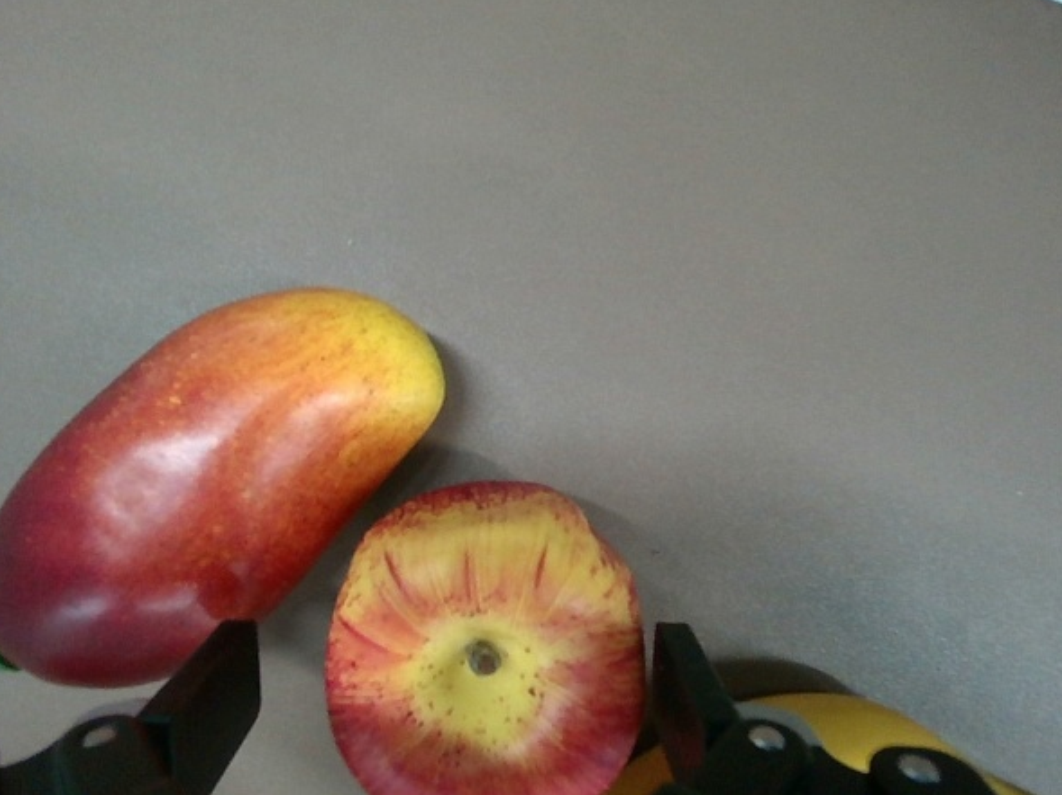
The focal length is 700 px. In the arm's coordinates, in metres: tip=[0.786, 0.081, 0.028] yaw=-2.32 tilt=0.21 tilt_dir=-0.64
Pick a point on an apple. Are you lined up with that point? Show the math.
Apple: at (482, 655)
Where the gripper would land: (456, 664)
Gap right in the picture: about 0.008 m
Gap up in the picture: about 0.010 m
Picture right, in the arm's axes = (cos(yaw), sin(yaw)) = (cos(-2.32), sin(-2.32)) = (-0.681, -0.732)
Picture up, in the arm's axes = (-sin(yaw), cos(yaw)) = (0.732, -0.681)
Move = gap right * picture right + gap up * picture up = 0.008 * (-0.681, -0.732) + 0.010 * (0.732, -0.681) = (0.002, -0.013) m
New position = tip + move = (0.786, 0.081) + (0.002, -0.013) = (0.788, 0.068) m
Distance to move = sqrt(0.002^2 + (-0.013)^2) = 0.013 m
Lined up (within 0.02 m)? 0.013 < 0.02, so yes
